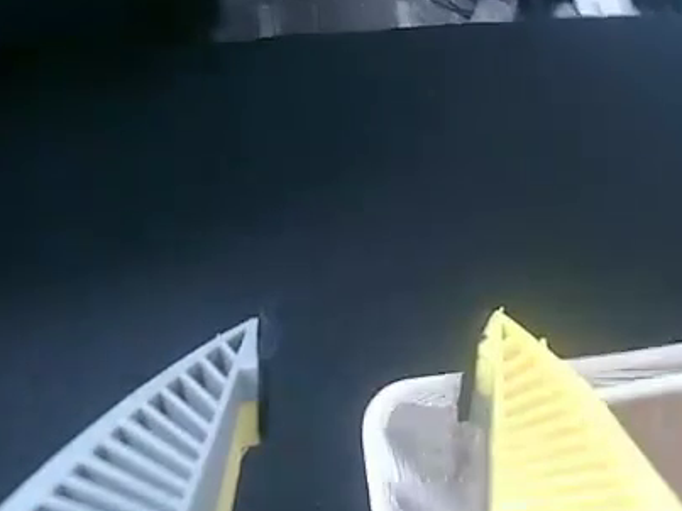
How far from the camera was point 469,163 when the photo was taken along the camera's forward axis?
356 millimetres

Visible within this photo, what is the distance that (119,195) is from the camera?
338mm

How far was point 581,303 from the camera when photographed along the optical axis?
0.329 metres

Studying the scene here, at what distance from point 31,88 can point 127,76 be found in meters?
0.044

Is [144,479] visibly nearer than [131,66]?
Yes

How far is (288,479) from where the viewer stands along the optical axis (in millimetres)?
290

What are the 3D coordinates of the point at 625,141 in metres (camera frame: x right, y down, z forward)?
(0.136, -0.055, 0.366)

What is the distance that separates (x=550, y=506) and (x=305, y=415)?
0.219 metres

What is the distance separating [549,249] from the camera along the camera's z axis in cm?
33.9

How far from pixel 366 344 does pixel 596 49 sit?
19.9 centimetres

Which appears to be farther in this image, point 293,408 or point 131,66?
point 131,66

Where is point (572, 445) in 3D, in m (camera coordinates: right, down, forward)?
(0.029, 0.024, 0.099)

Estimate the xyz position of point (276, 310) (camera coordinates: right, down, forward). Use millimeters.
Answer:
(-27, 23, 319)

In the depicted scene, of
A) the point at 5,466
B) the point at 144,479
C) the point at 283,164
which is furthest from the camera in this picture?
the point at 283,164

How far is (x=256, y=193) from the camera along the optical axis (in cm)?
34.3

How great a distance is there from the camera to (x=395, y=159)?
354 millimetres

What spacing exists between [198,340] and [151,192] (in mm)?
74

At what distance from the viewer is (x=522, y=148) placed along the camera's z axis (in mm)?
361

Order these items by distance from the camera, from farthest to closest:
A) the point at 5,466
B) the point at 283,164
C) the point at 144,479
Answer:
the point at 283,164, the point at 5,466, the point at 144,479

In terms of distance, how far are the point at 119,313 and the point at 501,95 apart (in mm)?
205

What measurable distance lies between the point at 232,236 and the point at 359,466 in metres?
0.110

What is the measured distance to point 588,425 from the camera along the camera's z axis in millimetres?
102
